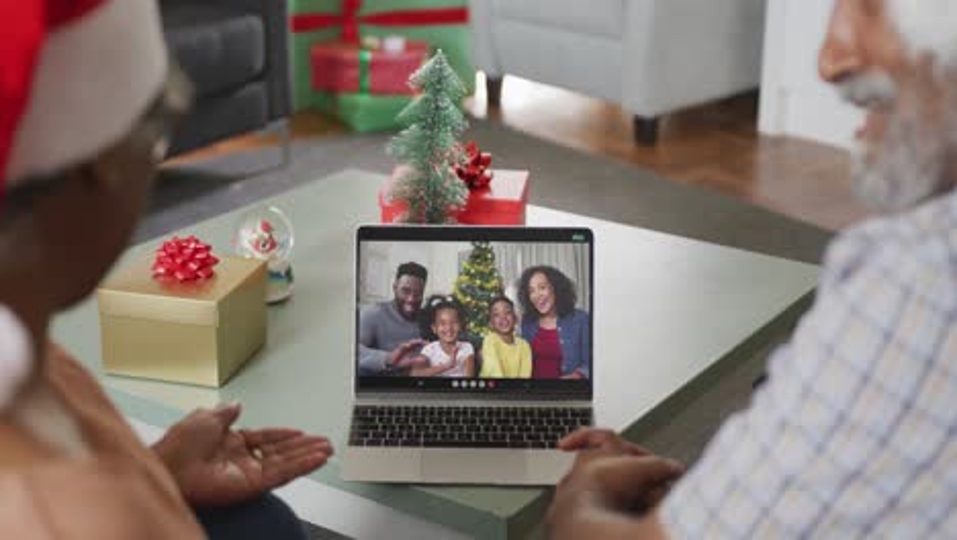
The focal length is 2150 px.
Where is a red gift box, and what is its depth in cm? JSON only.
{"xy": [479, 201], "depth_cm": 304.7}
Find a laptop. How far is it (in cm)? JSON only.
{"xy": [471, 352], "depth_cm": 262.0}
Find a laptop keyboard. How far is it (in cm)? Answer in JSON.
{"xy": [465, 426], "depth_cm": 254.6}
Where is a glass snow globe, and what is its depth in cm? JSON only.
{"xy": [268, 248], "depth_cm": 294.7}
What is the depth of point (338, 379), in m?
2.682
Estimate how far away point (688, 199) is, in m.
4.218
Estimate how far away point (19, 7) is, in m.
1.623
